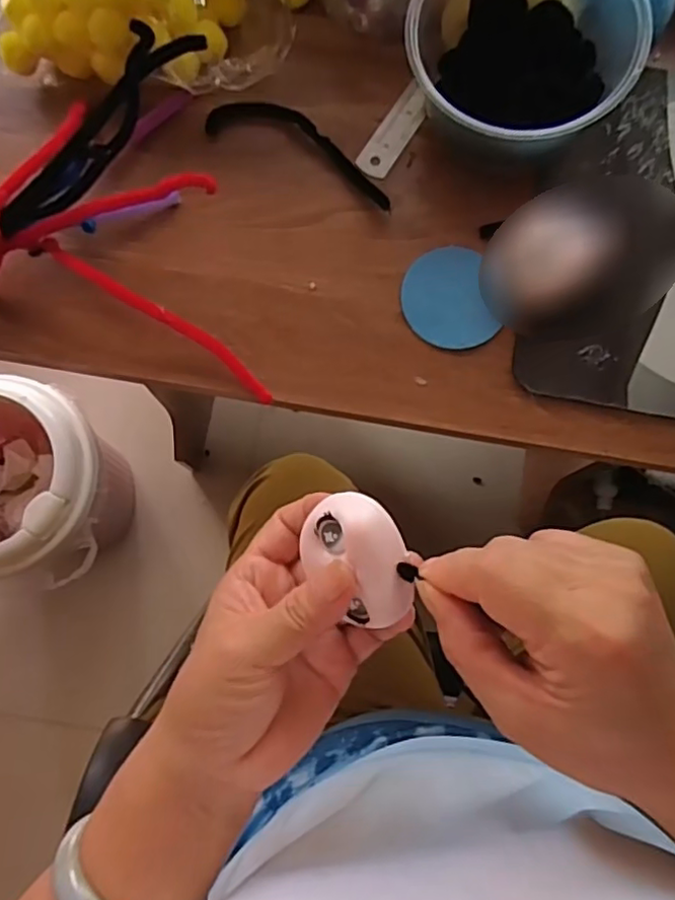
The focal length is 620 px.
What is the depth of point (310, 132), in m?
0.346
